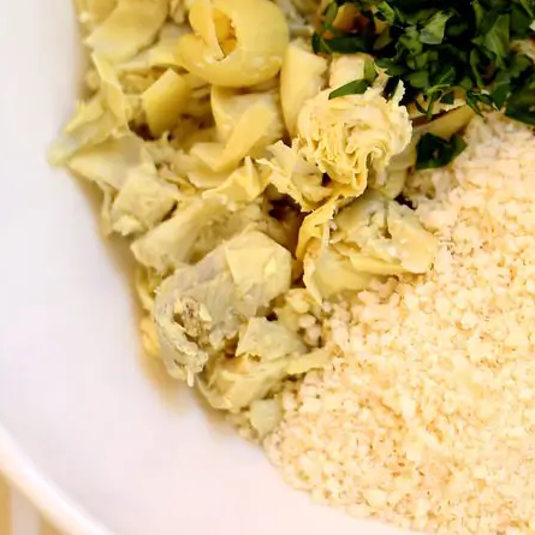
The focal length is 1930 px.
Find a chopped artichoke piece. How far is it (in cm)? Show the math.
Position in the image: (352, 130)
Edge pixels: (352, 54), (352, 197)
Size in the image = 197 - 54 = 143 px
True size ~ 2.8 cm
Depth = focal length * true size / size in the image = 1930 * 2.8 / 143 = 37.8 cm
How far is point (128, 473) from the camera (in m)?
0.37
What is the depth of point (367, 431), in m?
0.38
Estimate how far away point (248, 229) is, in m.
0.39
